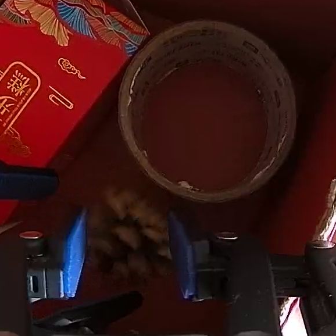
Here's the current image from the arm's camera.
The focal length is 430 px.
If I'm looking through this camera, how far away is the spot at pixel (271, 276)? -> about 82 millimeters
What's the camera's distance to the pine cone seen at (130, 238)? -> about 218 millimeters
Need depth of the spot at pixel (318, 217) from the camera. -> about 124 millimeters
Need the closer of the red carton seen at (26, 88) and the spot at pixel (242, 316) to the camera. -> the spot at pixel (242, 316)
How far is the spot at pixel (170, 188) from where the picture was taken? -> about 190 millimeters
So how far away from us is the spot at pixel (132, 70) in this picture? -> about 194 millimeters
